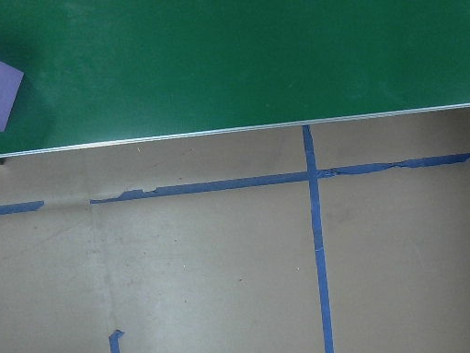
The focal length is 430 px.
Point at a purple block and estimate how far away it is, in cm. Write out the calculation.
Position in the image: (5, 77)
Endpoints: (6, 64), (6, 125)
Size in pixels = 125 − 64 = 61 px
Actual size ≈ 5.3 cm
Depth = focal length × actual size ÷ size in pixels = 430 × 5.3 ÷ 61 = 37.4 cm
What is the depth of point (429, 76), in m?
0.393
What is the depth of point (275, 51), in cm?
38.6
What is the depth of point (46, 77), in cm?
38.3
